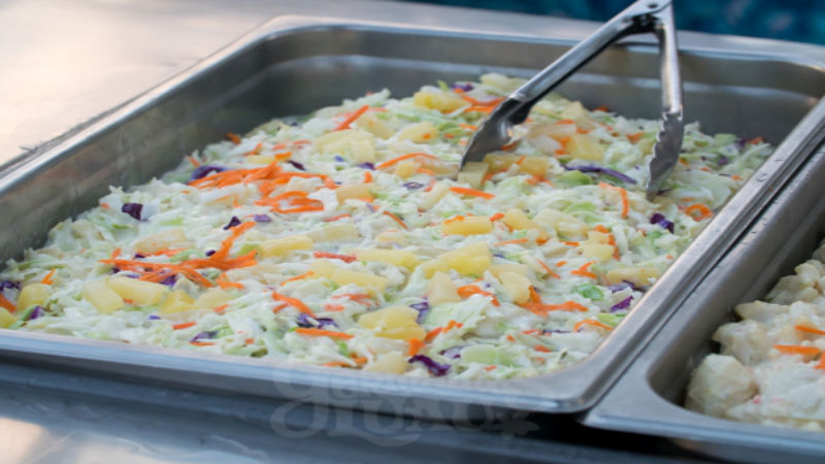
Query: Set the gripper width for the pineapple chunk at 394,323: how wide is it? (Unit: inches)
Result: 0.7 inches
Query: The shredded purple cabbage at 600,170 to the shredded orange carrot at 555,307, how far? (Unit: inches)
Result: 8.3 inches
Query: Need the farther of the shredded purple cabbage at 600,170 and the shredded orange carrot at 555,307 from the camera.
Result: the shredded purple cabbage
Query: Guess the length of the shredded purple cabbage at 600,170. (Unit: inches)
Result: 2.0 inches
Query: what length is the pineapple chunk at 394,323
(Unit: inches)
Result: 1.4 inches
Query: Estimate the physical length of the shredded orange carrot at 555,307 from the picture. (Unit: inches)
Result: 1.3 inches
